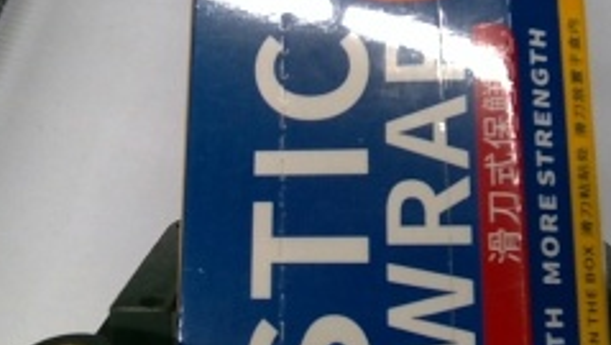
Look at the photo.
Guess how far the surface at column 594, row 52 is from the lens.
8.1 in
Tell me how far into the scene the surface at column 85, row 19 sits, measured from the camera.
9.6 in
For this image, determine the depth of the surface at column 85, row 83.
9.2 in
distance from camera to the surface at column 100, row 282?
8.3 in
Tell me the distance between the camera and the surface at column 88, row 180.
8.7 in
Depth reading at the surface at column 88, row 274?
8.3 in
I want to know how far the surface at column 594, row 52 is from the surface at column 88, row 274.
8.2 in
Could you estimate how far the surface at column 77, row 200 is from the camera?
8.7 in
